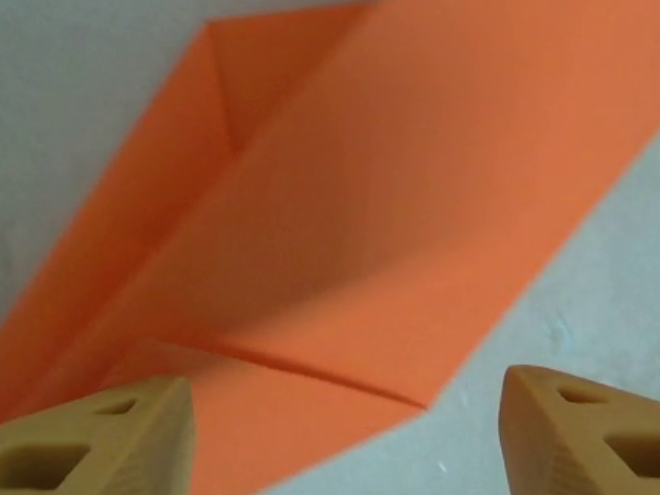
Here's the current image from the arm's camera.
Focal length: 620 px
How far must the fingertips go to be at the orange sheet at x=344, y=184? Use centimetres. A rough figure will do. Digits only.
5
